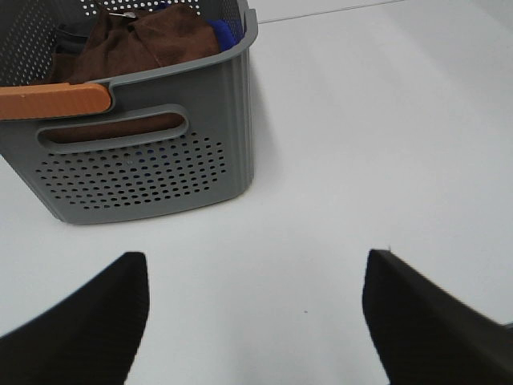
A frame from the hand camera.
**In this gripper-camera view, which is farther from the fingertips: the orange handle or the dark-brown towel near (137, 41)? Answer in JSON.**
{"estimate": "dark-brown towel"}

**When the orange handle is moved to the grey perforated basket near (137, 177), does it go right or left in the photo? Answer in JSON.**
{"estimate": "right"}

**Should the dark-brown towel near (137, 41) go down or up in the frame in order to reach the grey perforated basket near (137, 177)? Answer in JSON.**
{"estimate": "down"}

**If the gripper moves 10 centimetres forward, will its fingertips overshoot the grey perforated basket near (137, 177)? Answer in JSON.**
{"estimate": false}

